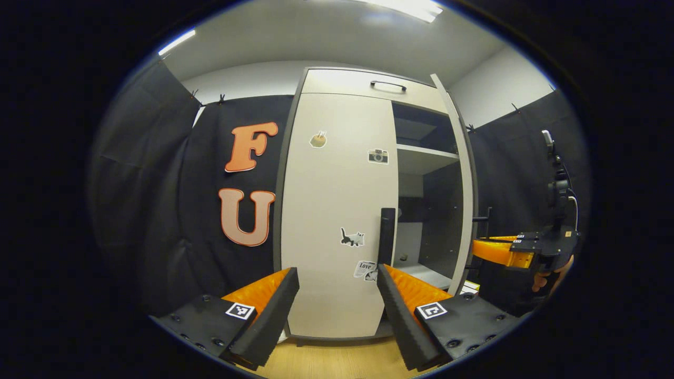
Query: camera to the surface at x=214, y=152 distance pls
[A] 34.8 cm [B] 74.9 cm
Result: [B] 74.9 cm
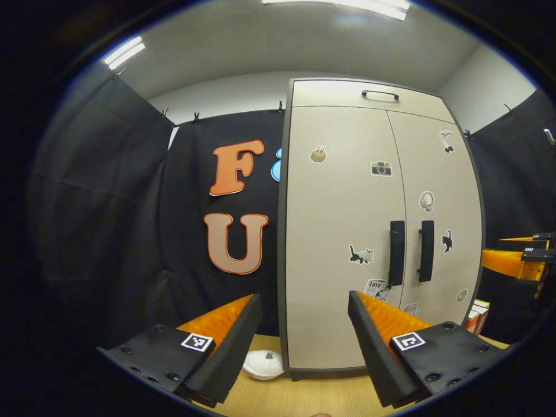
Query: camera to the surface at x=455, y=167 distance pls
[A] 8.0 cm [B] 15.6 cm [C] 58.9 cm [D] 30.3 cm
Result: [D] 30.3 cm
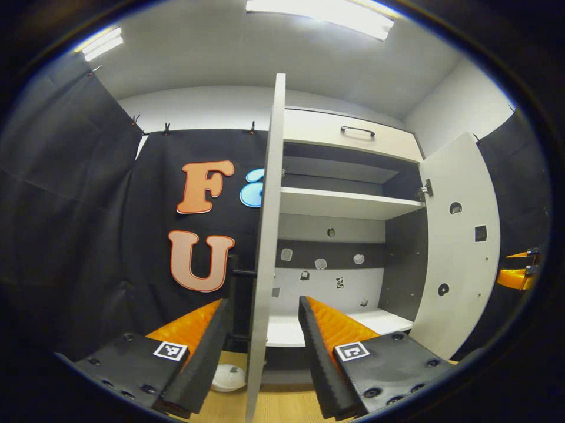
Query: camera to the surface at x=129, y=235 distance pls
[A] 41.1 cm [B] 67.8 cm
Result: [B] 67.8 cm
